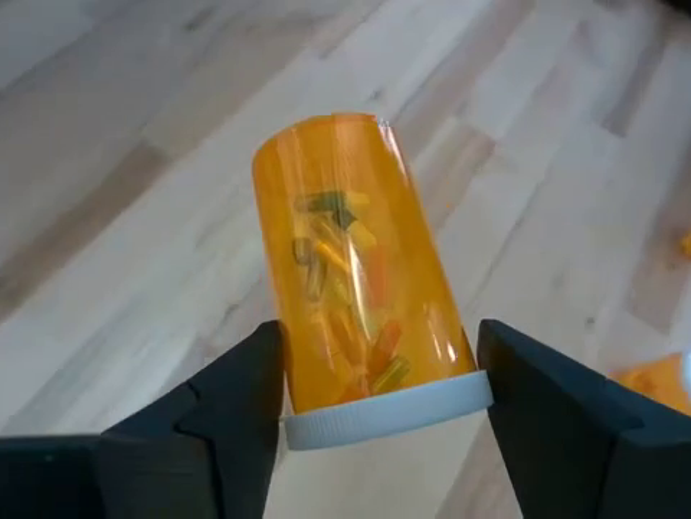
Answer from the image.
how wide is the orange medicine bottle, more than 4.8 centimetres? Answer: no
Determine the length of the orange medicine bottle. Answer: 6.9 centimetres
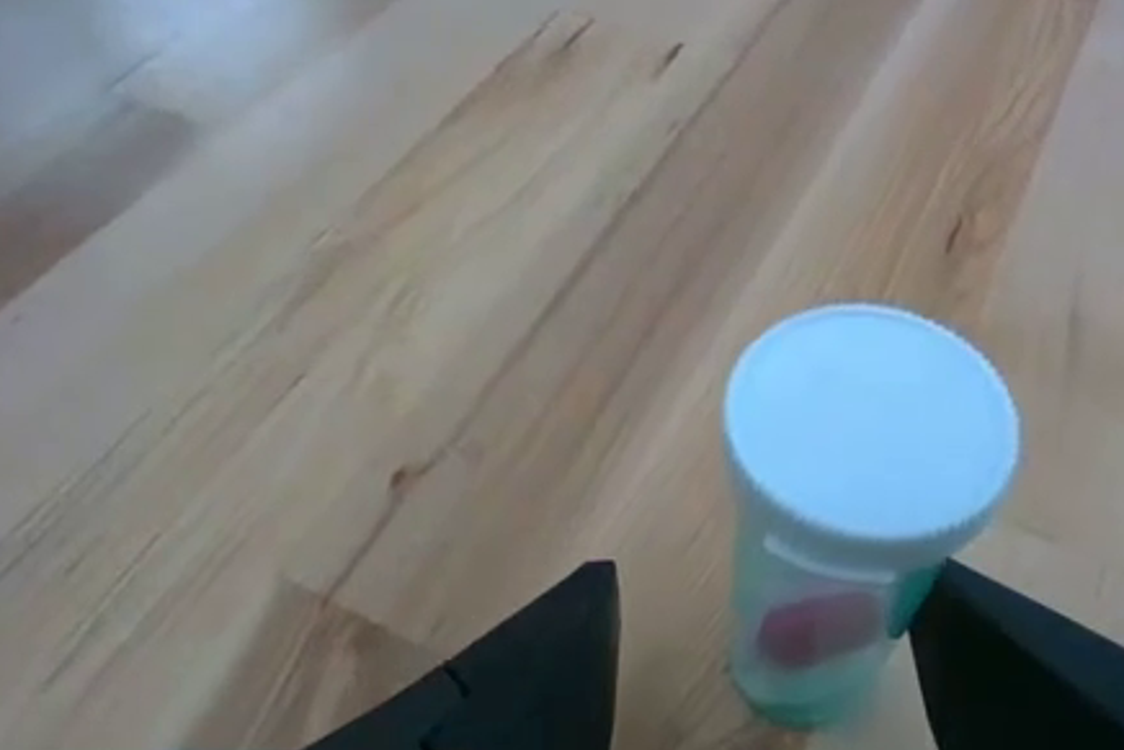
how wide is the white cap, more than 1 centimetre? Answer: yes
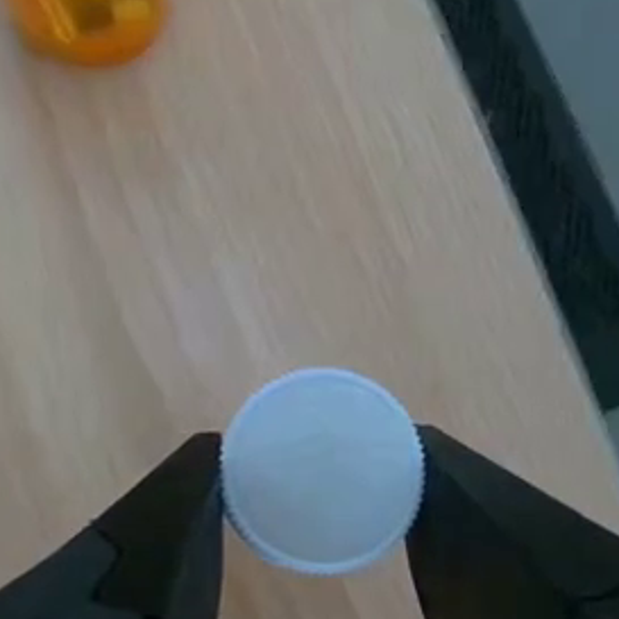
how wide is the white round cap, more than 4 centimetres? Answer: no
